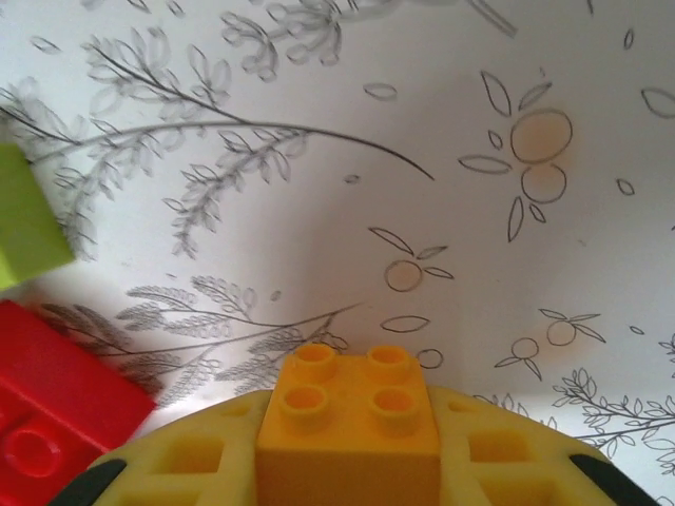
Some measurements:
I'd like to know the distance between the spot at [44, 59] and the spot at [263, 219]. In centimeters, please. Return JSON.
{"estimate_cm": 6.2}
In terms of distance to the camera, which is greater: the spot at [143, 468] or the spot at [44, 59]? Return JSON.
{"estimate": "spot at [44, 59]"}
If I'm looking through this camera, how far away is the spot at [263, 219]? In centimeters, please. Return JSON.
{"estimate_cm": 9.8}
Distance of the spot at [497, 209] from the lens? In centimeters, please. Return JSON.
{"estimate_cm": 9.2}
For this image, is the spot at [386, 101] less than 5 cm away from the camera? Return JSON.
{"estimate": false}
